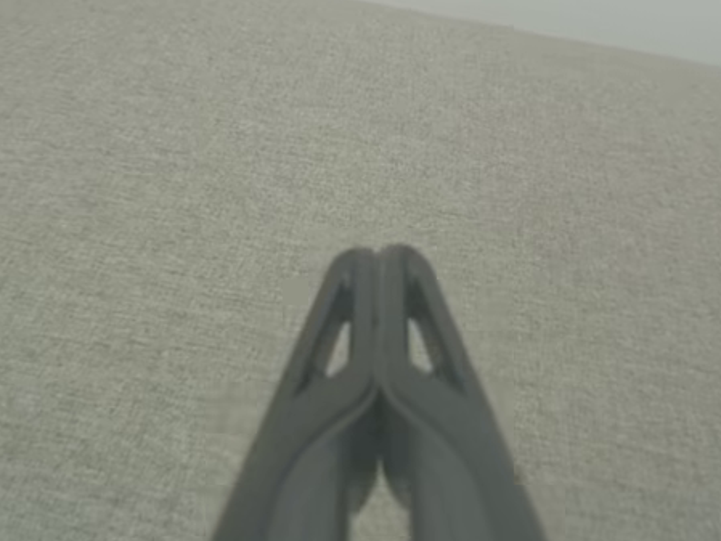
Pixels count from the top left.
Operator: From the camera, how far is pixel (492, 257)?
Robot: 28.4 centimeters
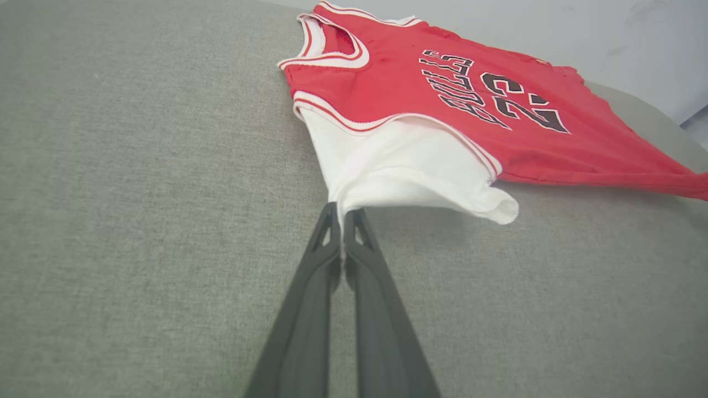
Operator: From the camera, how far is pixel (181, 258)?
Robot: 14.7 centimeters
